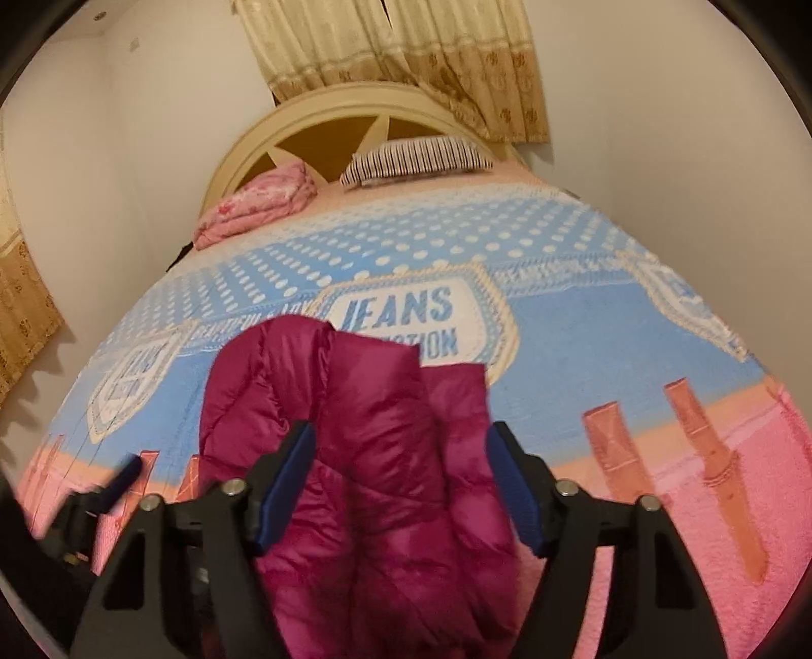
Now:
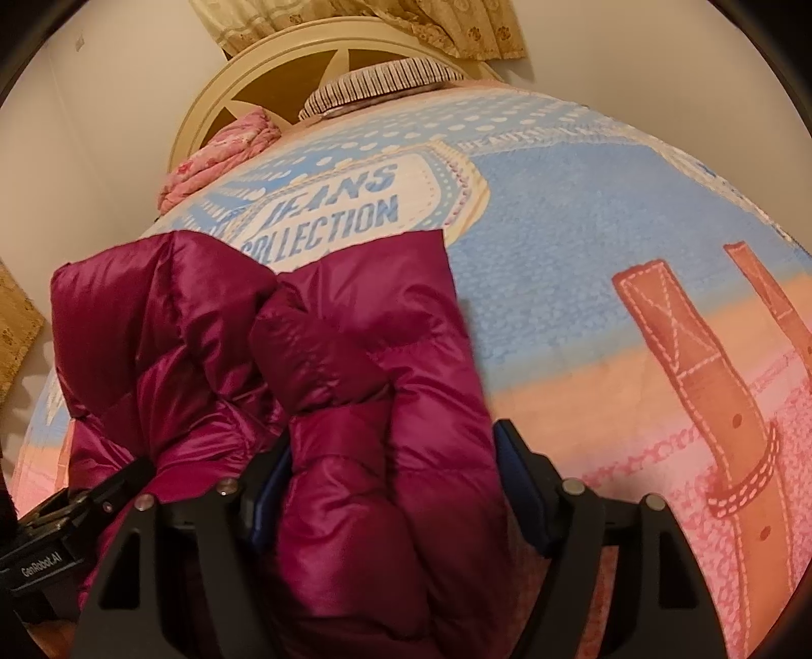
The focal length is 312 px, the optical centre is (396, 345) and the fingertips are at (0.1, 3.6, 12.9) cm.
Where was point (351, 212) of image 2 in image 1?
[422, 336]
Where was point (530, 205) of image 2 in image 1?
[545, 354]
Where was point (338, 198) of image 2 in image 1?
[410, 320]
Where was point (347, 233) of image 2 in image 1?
[423, 357]
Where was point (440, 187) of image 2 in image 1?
[485, 327]
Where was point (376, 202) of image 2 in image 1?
[440, 330]
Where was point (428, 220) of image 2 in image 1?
[479, 358]
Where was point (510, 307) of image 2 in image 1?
[526, 429]
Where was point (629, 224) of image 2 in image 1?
[604, 372]
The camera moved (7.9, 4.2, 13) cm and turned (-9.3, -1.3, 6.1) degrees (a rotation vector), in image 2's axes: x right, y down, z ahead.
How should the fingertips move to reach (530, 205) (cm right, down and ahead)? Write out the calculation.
Match in image 1: (545, 354)
Lens distortion: too large to triangulate
Estimated depth ≈ 19.7 cm
Right of the camera ≈ 9.8 cm
Down from the camera ≈ -10.3 cm
From the fingertips = (right, down, depth) − fingertips = (9.8, -10.3, 19.7) − (0.1, 3.6, 12.9) = (9.7, -13.9, 6.8) cm
Would the fingertips close on that exact spot? no
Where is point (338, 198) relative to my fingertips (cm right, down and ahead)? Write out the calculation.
Match in image 1: (410, 320)
Lens distortion: small
Corrected for the turn = (410, 320) rotated by (9.3, 1.3, -6.1) degrees = (412, 266)
Disparity in x = 412 − 338 = 74 px
Pixels from centre = 412 − 396 = 16 px
Depth = (focal length × move right − pixels from centre × move ahead) ÷ disparity = (312 × 7.9 − 16 × 13) ÷ 74 = (2464.8 − 208) ÷ 74 = 2256.8 ÷ 74 = 30.5 cm
Right of the camera ≈ -6.2 cm
Down from the camera ≈ -15.8 cm
From the fingertips = (right, down, depth) − fingertips = (-6.2, -15.8, 30.5) − (0.1, 3.6, 12.9) = (-6.3, -19.4, 17.6) cm
Would the fingertips close on that exact spot? no
